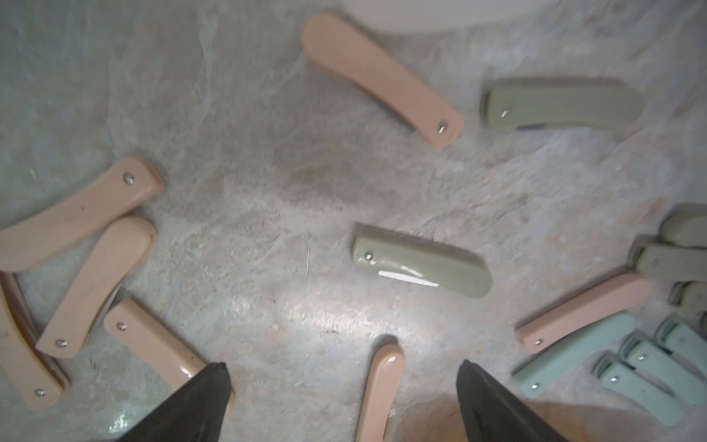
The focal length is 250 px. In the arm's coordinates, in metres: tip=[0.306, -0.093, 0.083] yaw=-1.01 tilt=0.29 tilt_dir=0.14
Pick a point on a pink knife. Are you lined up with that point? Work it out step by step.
Pink knife: pixel (382, 386)
Where the gripper would land: (331, 289)
Error right in the picture ≈ 0.034 m
Error up in the picture ≈ -0.066 m
Picture right, in the arm's axes = (cos(yaw), sin(yaw)) = (cos(-1.01), sin(-1.01)) = (0.532, -0.847)
Picture up, in the arm's axes = (-sin(yaw), cos(yaw)) = (0.847, 0.532)
Move = error right × picture right + error up × picture up = 0.034 × (0.532, -0.847) + (-0.066) × (0.847, 0.532) = (-0.038, -0.064) m
Goal = tip + move = (0.306, -0.093) + (-0.038, -0.064) = (0.268, -0.157) m
Length of the move = √((-0.038)² + (-0.064)²) = 0.074 m
Lined up (within 0.02 m)? 0.074 ≥ 0.02, so no
